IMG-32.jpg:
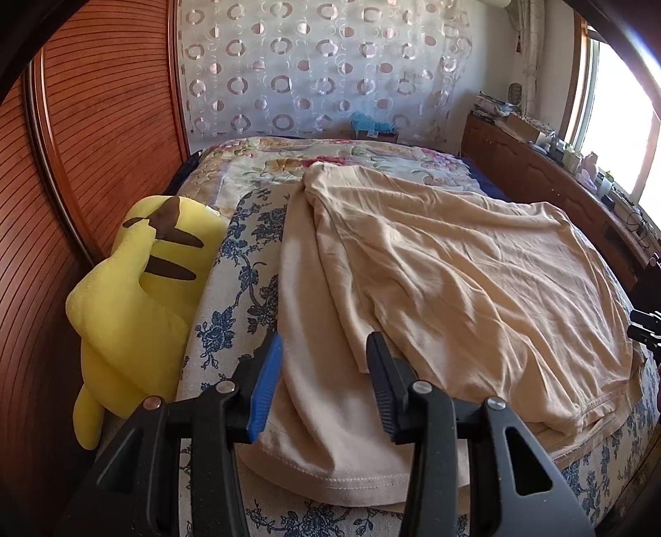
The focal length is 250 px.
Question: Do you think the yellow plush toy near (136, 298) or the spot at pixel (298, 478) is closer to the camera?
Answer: spot at pixel (298, 478)

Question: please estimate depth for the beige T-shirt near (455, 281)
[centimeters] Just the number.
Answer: 16.5

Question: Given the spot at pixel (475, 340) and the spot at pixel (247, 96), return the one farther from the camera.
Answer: spot at pixel (247, 96)

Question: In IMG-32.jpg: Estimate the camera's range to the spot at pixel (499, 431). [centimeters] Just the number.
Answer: 5.1

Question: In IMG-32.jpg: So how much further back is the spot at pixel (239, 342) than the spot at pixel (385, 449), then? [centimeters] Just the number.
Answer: 5.2

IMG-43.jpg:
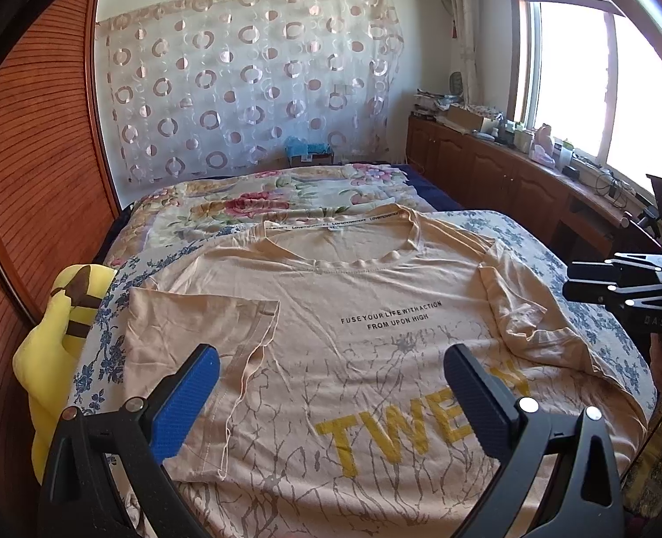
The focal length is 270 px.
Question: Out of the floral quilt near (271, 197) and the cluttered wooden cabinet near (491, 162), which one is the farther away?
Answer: cluttered wooden cabinet

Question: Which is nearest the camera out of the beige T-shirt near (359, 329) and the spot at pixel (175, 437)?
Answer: spot at pixel (175, 437)

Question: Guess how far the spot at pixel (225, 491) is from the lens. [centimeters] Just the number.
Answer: 11.9

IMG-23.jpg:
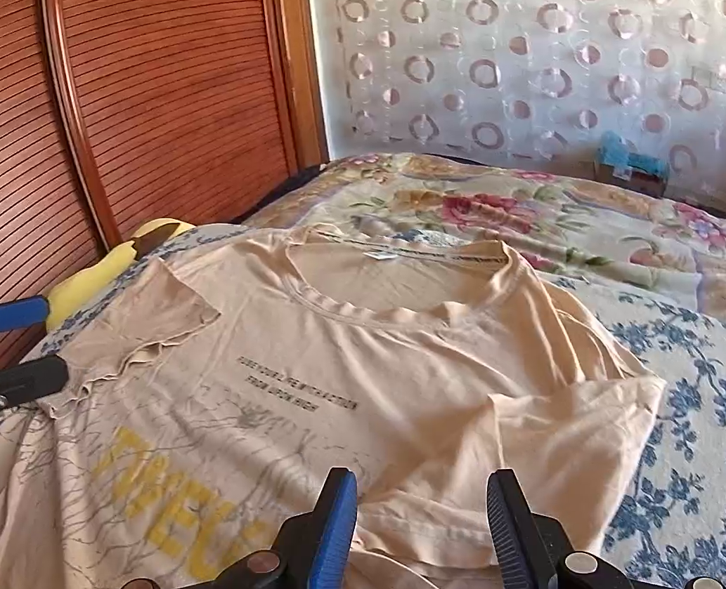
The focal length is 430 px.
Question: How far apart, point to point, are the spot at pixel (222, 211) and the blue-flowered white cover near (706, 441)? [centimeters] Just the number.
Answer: 120.1

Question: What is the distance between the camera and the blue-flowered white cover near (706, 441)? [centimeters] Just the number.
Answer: 18.9

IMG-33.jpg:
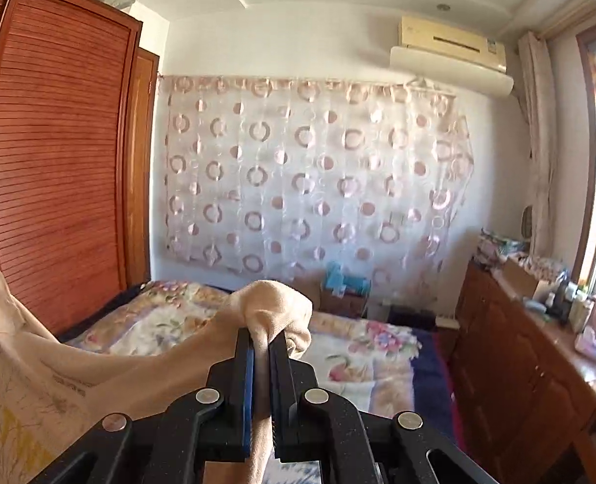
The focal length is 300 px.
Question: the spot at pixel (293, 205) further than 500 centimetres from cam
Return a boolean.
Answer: false

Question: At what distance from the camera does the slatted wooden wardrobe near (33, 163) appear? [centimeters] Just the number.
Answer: 74.0

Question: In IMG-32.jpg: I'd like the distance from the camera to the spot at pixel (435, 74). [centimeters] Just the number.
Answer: 132.4

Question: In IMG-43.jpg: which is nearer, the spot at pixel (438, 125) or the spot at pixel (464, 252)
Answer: spot at pixel (464, 252)

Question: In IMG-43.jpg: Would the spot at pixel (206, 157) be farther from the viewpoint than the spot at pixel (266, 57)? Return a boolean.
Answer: true

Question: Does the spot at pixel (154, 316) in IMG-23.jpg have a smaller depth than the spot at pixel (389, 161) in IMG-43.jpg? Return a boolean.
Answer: true

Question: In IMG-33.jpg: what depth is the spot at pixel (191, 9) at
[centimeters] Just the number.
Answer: 185.2

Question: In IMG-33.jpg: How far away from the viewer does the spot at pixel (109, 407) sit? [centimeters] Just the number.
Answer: 11.1

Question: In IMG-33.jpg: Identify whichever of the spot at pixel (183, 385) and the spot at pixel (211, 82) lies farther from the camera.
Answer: spot at pixel (211, 82)

